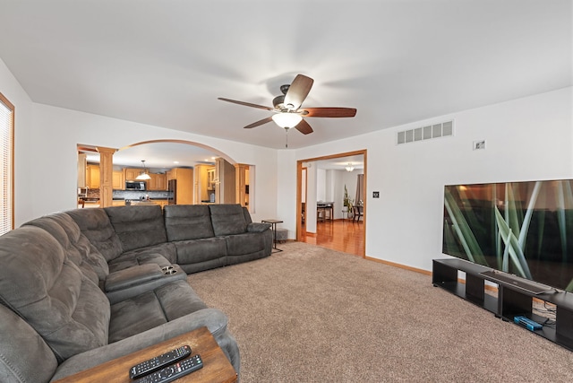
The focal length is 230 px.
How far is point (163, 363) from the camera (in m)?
0.831
